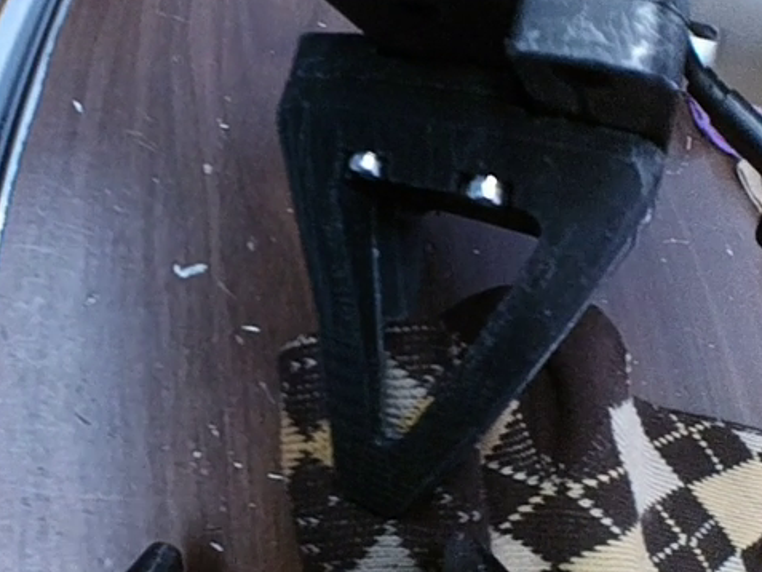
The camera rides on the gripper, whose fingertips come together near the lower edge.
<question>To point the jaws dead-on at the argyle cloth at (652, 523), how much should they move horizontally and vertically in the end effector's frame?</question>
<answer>9.9 centimeters right, then 2.8 centimeters down</answer>
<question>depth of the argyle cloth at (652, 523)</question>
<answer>Around 12.5 centimeters</answer>
